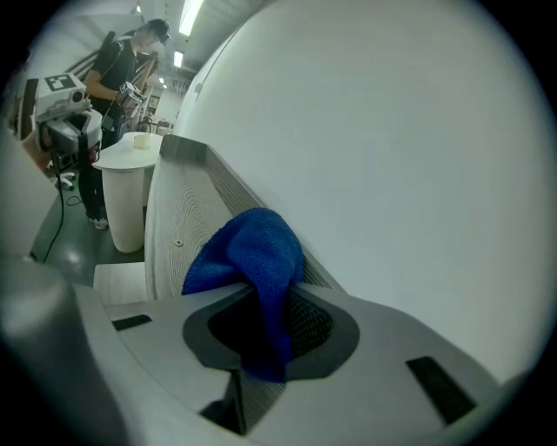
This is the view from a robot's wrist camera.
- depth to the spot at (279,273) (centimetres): 9.6
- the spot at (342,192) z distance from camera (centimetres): 11.3
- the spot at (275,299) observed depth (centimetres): 8.8
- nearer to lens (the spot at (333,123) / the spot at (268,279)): spot at (268,279)
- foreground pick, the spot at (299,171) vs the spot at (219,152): spot at (299,171)
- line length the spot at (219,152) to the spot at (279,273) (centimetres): 31.0
